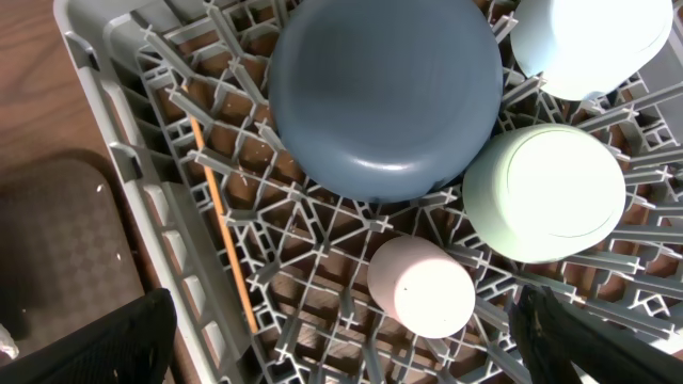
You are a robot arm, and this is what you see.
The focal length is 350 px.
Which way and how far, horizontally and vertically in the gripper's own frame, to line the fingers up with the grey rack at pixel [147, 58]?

19.4 cm left, 4.9 cm up

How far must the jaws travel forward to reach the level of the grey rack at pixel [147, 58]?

29.6 cm

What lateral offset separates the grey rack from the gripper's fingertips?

19.4 cm left

